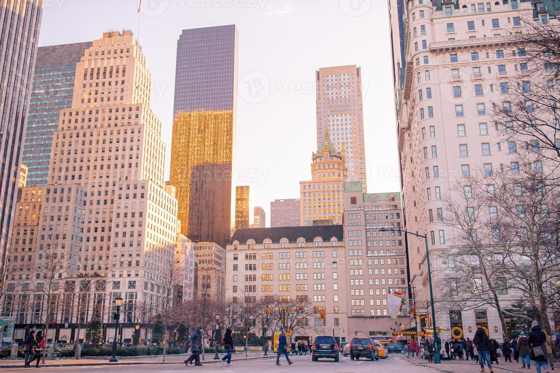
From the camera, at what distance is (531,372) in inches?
969

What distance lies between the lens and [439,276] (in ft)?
233

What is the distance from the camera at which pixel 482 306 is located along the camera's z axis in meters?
69.4

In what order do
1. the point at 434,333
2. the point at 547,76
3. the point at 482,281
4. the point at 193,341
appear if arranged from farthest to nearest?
the point at 482,281
the point at 434,333
the point at 193,341
the point at 547,76

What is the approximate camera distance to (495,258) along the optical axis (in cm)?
5525

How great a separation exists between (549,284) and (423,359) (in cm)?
1722

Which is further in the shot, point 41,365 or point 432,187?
point 432,187

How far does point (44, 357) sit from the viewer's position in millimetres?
31422

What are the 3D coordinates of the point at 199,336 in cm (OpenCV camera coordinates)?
(-467, 864, 2825)

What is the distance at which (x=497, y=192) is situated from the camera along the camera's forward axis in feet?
198

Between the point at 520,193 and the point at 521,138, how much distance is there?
2939 cm

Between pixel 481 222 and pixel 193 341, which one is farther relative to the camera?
pixel 481 222

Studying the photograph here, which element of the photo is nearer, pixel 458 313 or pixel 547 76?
pixel 547 76

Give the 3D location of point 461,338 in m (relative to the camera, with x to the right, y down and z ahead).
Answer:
(21.72, 18.25, 58.78)

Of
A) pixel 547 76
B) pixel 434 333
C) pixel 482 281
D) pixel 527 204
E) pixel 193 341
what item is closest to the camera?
pixel 547 76

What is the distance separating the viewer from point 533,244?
37.8m

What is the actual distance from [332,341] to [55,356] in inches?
895

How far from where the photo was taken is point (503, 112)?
71.3ft

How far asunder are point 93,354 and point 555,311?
42087mm

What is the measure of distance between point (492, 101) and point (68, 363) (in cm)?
7192

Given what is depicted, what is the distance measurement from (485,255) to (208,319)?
43.1m

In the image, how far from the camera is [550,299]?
41.4m

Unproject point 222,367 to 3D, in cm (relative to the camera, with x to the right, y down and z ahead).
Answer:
(-313, 992, 2680)
